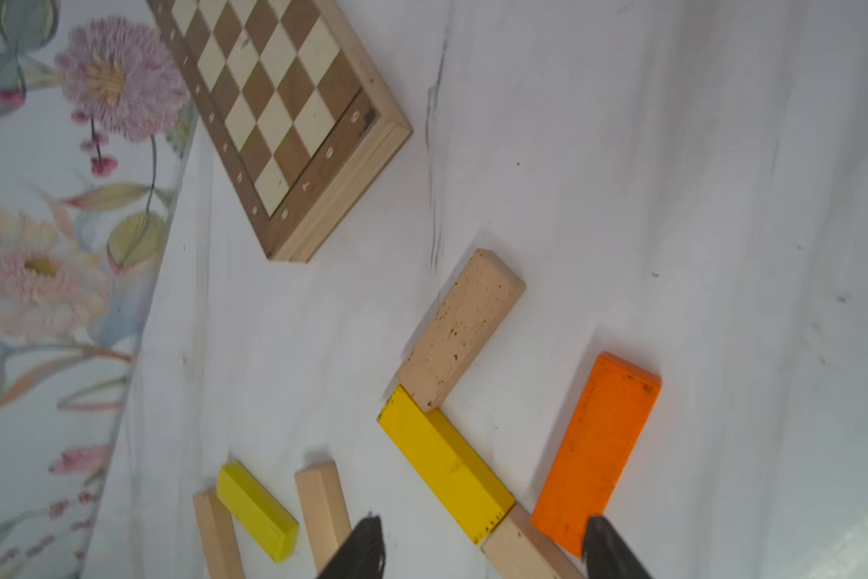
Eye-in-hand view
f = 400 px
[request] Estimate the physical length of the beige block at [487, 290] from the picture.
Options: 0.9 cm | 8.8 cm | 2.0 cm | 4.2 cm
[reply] 8.8 cm
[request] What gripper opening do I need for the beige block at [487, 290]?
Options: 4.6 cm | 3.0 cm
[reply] 3.0 cm
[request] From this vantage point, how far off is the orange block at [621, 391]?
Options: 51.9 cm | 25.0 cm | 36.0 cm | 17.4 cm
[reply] 17.4 cm
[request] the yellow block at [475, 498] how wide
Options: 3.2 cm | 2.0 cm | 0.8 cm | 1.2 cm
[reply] 3.2 cm
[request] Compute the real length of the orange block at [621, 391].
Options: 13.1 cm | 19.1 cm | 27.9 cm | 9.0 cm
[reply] 9.0 cm
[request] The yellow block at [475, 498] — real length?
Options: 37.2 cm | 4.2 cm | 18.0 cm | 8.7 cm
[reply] 8.7 cm
